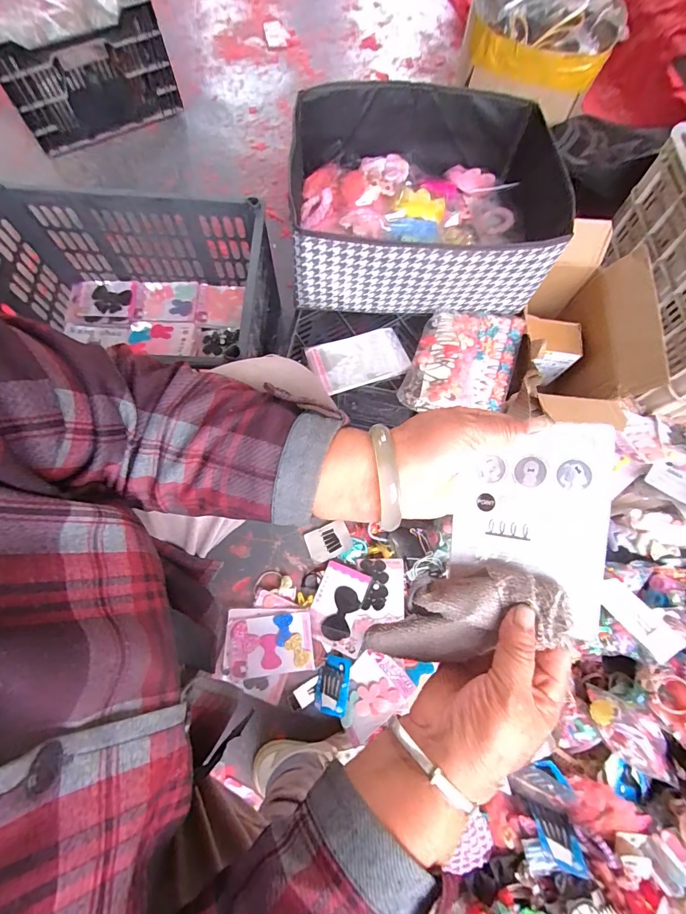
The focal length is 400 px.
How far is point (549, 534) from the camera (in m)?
0.270
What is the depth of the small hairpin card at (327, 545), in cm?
77.4
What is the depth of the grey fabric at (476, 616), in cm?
27.5
